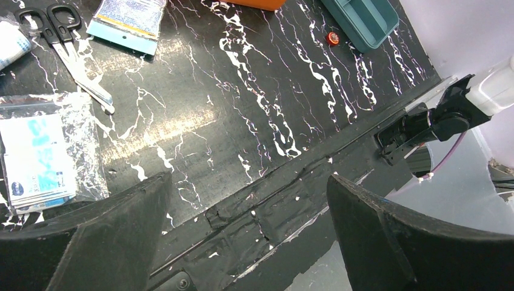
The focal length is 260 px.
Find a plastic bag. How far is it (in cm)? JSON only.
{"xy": [50, 188], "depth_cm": 26.2}
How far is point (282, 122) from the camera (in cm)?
42.0
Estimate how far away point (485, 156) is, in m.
0.68
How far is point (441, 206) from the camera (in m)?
0.56
